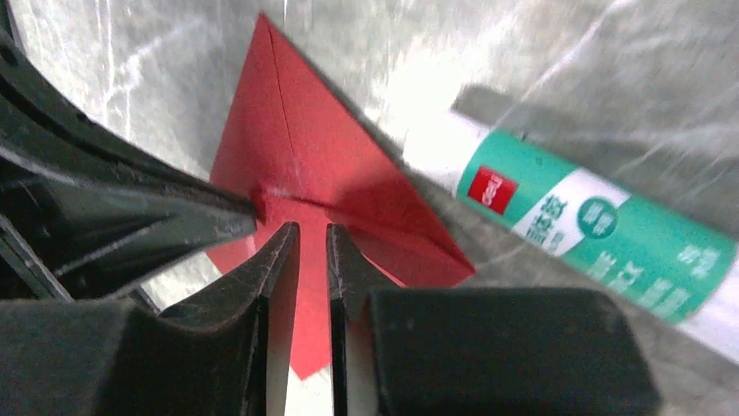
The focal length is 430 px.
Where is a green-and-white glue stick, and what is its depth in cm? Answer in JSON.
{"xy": [594, 229], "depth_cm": 8.5}
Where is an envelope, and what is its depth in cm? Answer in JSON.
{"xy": [299, 154], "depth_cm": 16.1}
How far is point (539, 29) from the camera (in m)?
0.091
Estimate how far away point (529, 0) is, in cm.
9.0
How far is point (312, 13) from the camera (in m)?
0.133
